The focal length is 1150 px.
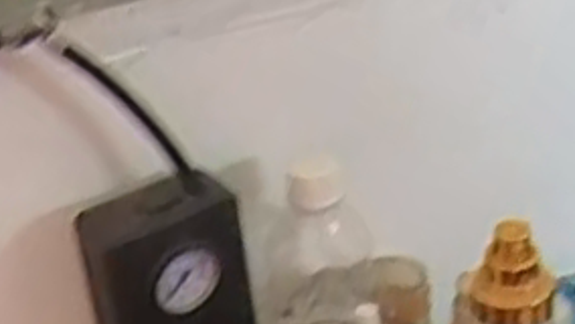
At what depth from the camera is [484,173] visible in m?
0.795

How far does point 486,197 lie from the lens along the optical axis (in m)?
0.808

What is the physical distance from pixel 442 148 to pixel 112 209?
248 millimetres

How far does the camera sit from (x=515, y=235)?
0.555 meters

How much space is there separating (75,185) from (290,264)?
136 mm

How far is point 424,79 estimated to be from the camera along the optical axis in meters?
0.723

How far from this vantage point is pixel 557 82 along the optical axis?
2.601 feet

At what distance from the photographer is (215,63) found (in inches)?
25.35

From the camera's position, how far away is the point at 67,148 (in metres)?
0.631

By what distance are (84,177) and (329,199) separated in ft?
0.450

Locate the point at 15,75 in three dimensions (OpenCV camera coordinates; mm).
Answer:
(-140, -44, 593)

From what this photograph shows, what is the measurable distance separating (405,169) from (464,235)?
9.1 cm

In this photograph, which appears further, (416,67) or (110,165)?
(416,67)

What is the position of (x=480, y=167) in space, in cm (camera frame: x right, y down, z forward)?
(13.3, 0.3, 79.0)

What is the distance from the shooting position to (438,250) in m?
0.821

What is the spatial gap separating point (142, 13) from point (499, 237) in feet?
0.718

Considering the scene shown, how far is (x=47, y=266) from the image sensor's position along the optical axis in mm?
676

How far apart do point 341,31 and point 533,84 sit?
0.170m

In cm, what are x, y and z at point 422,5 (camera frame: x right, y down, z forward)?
(7.9, -9.2, 67.8)
